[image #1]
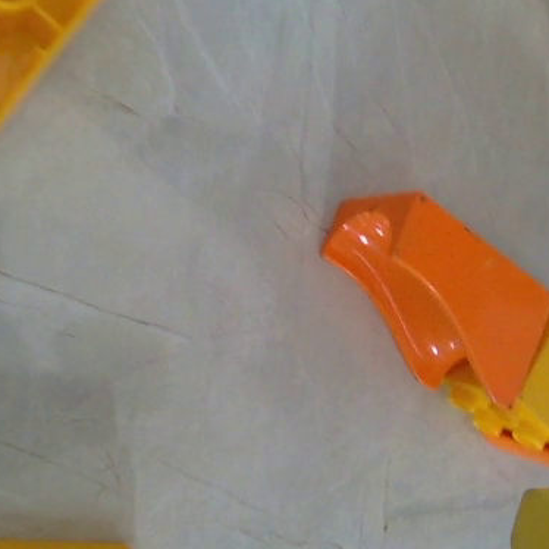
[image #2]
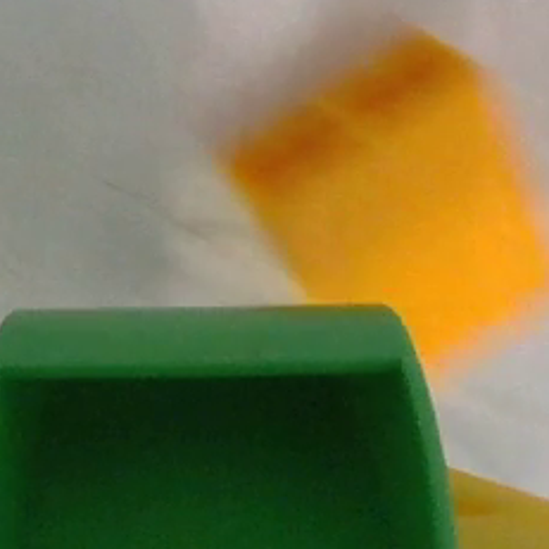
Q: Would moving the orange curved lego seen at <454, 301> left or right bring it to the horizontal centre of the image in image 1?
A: left
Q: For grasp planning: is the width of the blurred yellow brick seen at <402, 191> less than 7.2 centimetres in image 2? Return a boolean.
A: True
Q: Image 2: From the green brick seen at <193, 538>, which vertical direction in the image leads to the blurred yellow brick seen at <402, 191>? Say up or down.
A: up
